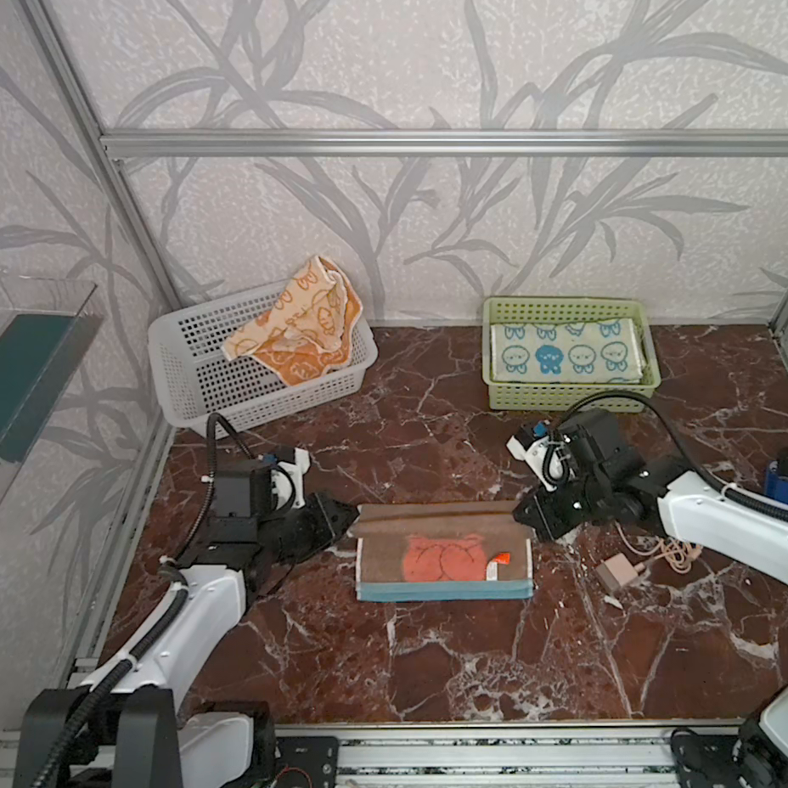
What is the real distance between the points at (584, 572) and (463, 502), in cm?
21.5
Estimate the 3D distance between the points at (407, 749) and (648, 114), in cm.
96.4
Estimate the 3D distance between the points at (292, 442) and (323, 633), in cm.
33.4
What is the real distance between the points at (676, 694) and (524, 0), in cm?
94.4
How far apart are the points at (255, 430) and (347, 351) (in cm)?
22.0
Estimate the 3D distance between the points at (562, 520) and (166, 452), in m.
0.694
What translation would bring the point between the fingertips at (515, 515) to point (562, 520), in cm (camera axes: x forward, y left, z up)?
-9.5, -5.0, 1.4
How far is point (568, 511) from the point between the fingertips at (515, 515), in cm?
12.5
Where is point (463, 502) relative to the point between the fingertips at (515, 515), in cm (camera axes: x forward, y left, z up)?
11.9, 7.3, -0.5
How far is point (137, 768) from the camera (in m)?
0.414
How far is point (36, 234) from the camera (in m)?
0.858
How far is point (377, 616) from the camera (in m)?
0.886
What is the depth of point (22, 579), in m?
0.832
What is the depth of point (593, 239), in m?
1.153
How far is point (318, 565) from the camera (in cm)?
93.3
